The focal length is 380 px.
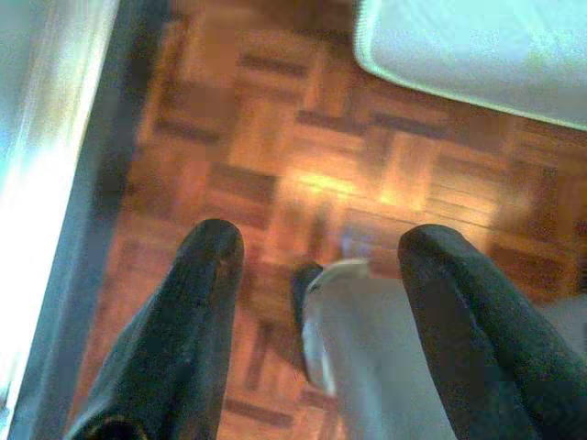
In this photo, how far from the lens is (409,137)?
605 mm

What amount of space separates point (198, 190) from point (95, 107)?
0.185 meters

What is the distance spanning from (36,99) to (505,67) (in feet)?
1.936

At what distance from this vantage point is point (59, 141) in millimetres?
477

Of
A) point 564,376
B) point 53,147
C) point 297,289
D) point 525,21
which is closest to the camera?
point 564,376

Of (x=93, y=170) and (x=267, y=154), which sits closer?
(x=93, y=170)

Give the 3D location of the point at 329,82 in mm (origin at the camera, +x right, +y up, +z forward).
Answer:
(54, 222, 606)

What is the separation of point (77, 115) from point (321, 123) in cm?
35.0

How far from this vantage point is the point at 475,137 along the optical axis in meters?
0.603

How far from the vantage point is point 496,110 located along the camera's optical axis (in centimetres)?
59.9

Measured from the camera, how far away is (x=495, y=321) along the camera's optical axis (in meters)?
0.064

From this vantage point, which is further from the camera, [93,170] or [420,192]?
[420,192]

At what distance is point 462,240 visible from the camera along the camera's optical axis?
3.49 inches

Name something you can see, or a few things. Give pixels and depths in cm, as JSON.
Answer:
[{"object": "mattress", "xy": [477, 47], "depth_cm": 43.2}, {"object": "pale metal door track", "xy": [46, 183], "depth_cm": 47.4}]

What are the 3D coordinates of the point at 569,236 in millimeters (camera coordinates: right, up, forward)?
(441, -27, 600)

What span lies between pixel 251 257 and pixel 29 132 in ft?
1.128

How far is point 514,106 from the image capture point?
0.582 metres

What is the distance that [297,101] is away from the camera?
608mm
